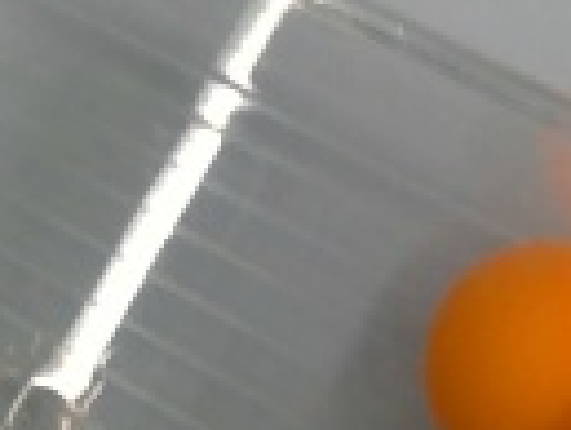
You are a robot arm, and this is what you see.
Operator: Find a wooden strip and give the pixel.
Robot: can't see any wooden strip
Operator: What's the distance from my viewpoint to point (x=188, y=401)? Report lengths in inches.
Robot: ~7.3 inches
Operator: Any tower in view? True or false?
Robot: false
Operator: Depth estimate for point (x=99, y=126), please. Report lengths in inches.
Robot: ~7.8 inches
